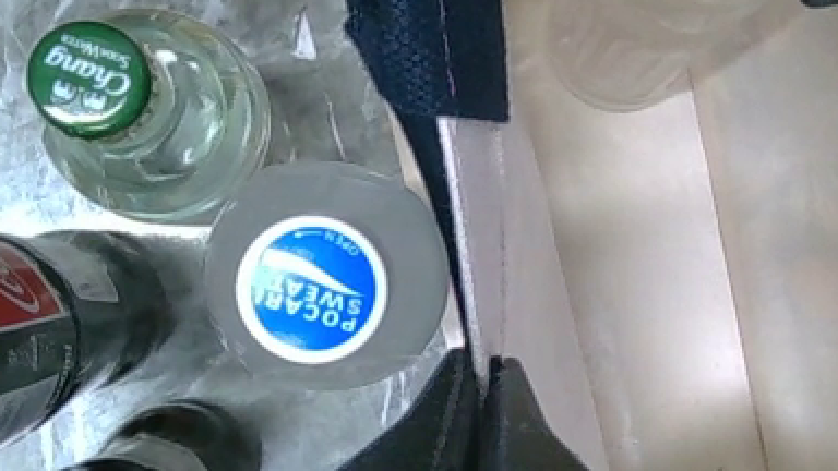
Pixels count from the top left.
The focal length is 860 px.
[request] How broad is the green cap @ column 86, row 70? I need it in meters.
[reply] approximately 0.026 meters
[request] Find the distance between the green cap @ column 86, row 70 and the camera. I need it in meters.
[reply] approximately 0.194 meters
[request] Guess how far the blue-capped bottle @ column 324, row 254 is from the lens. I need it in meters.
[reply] approximately 0.167 meters
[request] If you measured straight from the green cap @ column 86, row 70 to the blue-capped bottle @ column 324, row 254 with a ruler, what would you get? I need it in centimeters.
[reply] approximately 7.9 centimeters
